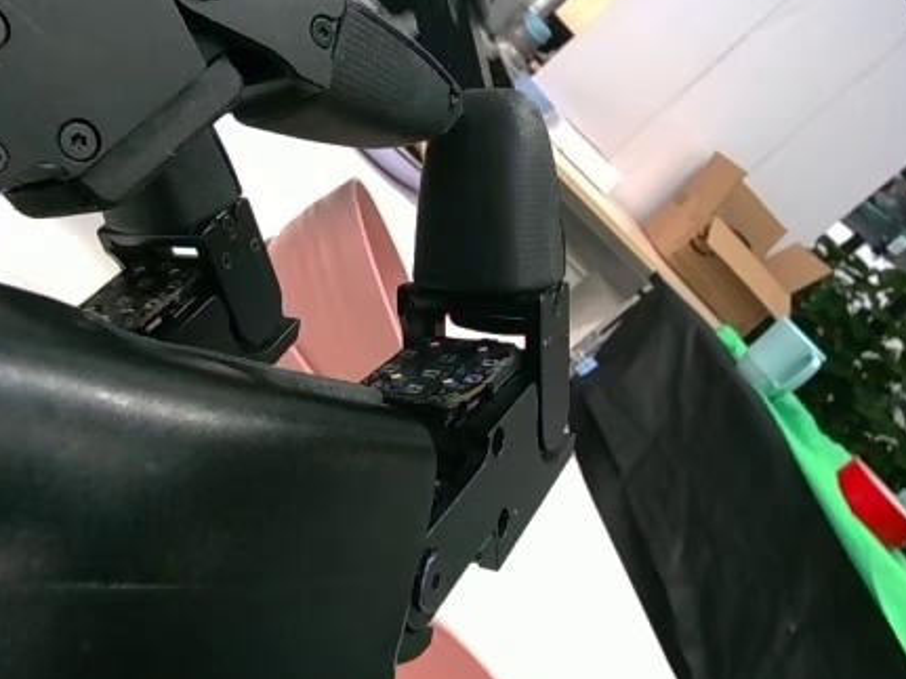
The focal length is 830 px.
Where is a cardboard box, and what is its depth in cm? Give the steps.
Position in the image: (715, 234)
Opposite edges: (681, 189), (789, 310)
Span in pixels = sqrt((789 - 681)^2 + (310 - 189)^2) = 162 px
Physical span ≈ 40.4 cm
Depth = focal length * physical span / span in pixels = 830 * 40.4 / 162 = 207.0 cm
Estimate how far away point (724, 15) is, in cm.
206.7
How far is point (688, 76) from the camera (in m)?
2.118
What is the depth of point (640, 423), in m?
1.044
